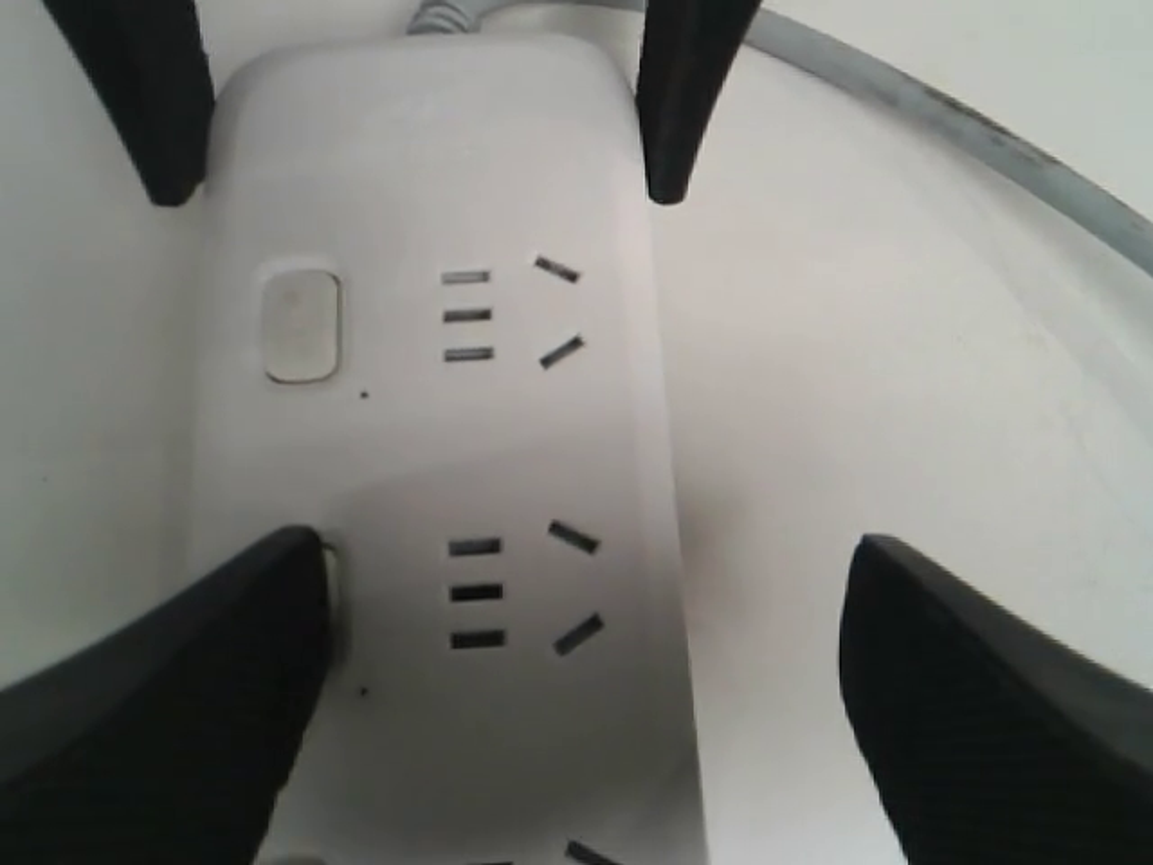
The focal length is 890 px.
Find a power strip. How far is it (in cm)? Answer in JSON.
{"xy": [429, 386], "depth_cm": 12.2}
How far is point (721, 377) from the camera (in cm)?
15.1
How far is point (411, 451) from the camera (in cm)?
12.0
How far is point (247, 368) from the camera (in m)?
0.12
